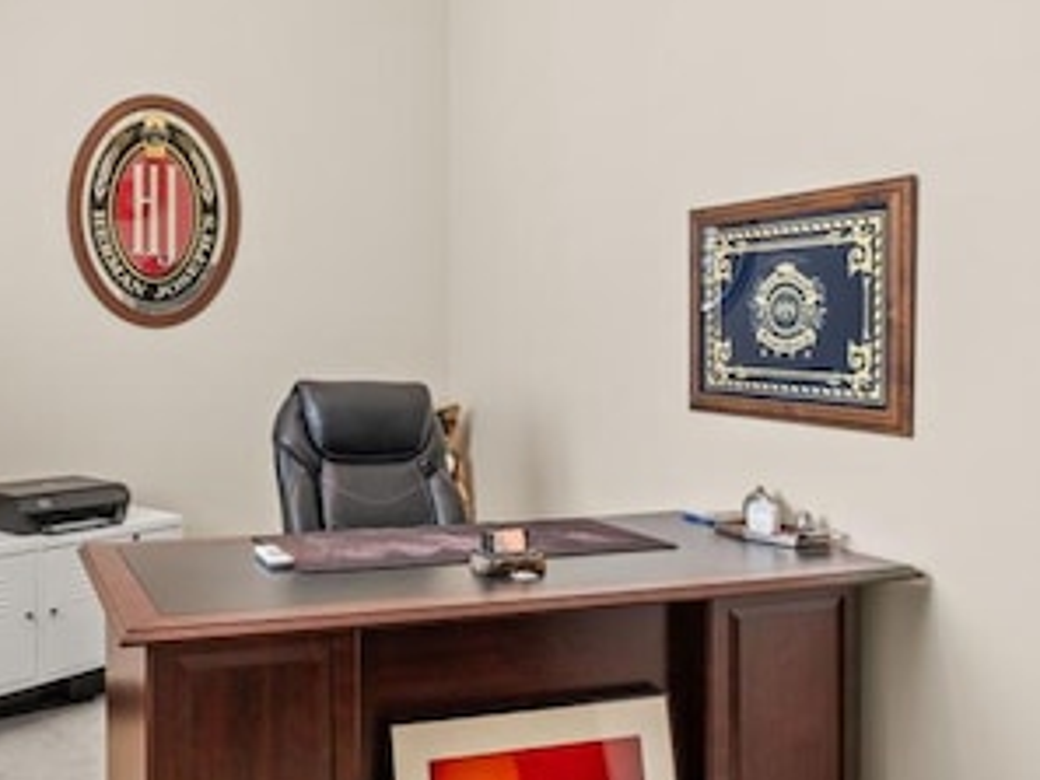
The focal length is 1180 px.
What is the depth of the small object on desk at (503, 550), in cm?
241.2
